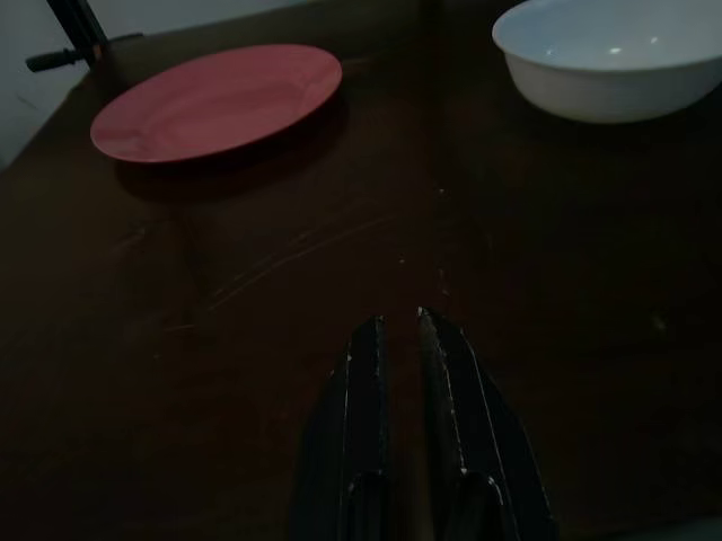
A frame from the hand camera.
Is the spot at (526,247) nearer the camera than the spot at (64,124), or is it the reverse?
The spot at (526,247)
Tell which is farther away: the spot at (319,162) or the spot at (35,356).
The spot at (319,162)
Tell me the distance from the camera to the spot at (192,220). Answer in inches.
Approx. 11.6 inches
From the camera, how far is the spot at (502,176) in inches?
Approx. 10.5 inches
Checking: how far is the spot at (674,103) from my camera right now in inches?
Approx. 10.2 inches
